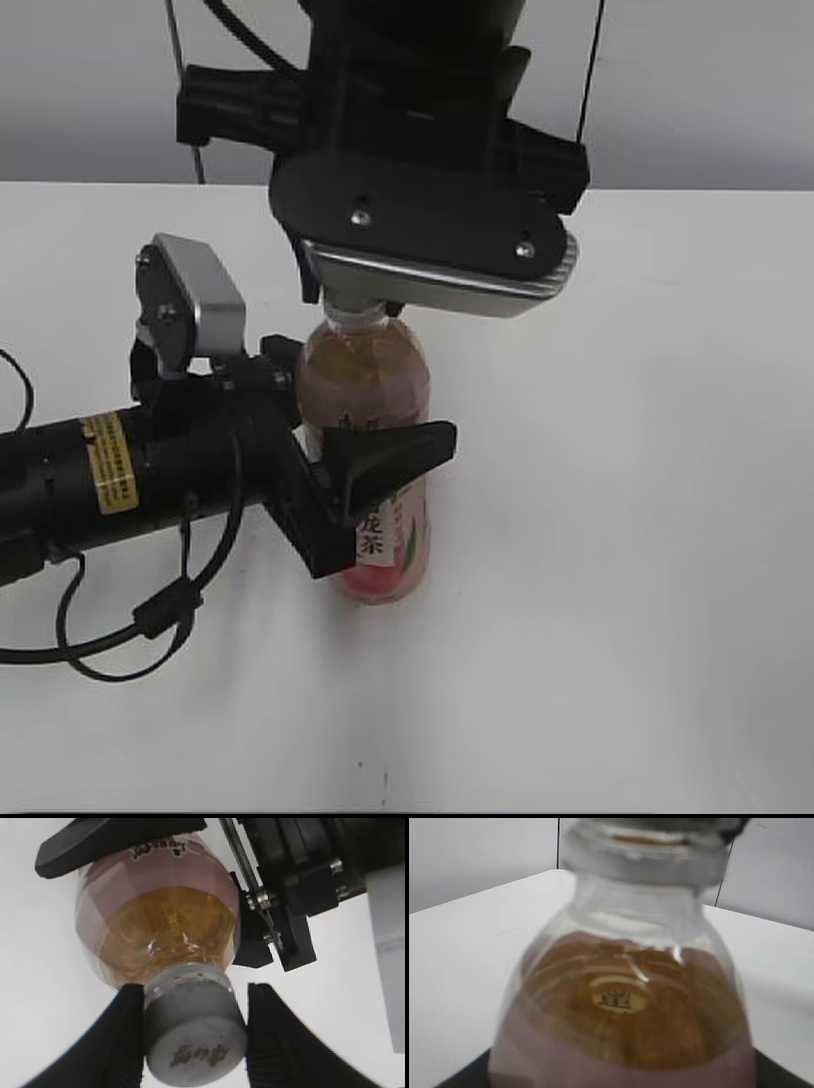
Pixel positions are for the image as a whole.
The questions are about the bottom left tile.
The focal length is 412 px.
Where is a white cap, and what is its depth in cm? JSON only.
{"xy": [193, 1038], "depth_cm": 11.0}
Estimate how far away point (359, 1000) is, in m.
0.466
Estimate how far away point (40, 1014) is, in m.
0.362
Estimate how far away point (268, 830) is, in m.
0.146
